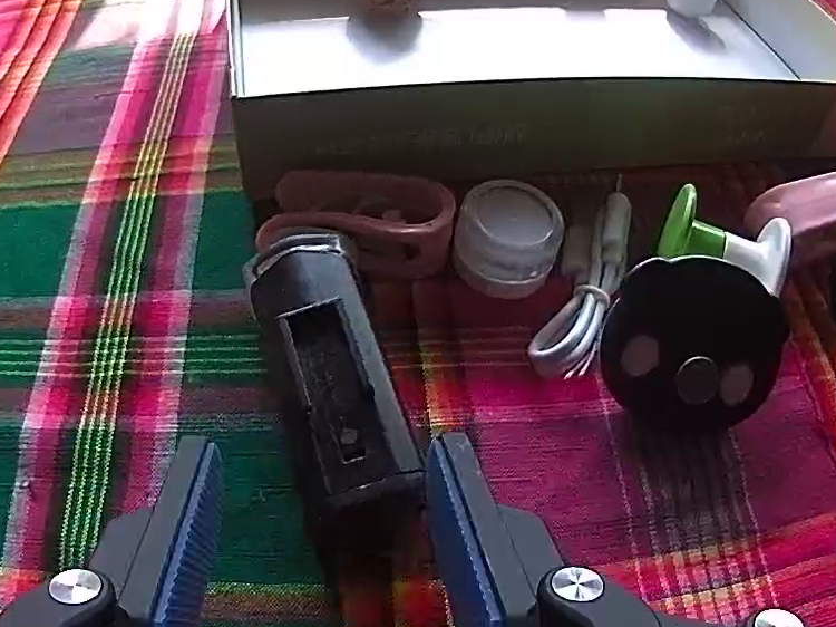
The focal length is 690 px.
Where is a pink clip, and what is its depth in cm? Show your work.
Position in the image: (398, 219)
Opposite edges: (279, 207), (450, 235)
Size in pixels = √((450 - 279)² + (235 - 207)²) = 173 px
Real size ≈ 4.5 cm
Distance = focal length × real size / size in pixels = 690 × 4.5 / 173 = 17.9 cm
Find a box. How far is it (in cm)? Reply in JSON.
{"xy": [405, 97], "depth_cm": 17.3}
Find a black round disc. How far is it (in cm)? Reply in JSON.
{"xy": [696, 334], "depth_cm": 13.8}
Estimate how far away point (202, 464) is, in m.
0.109
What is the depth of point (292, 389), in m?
0.140
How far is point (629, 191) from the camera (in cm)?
19.6
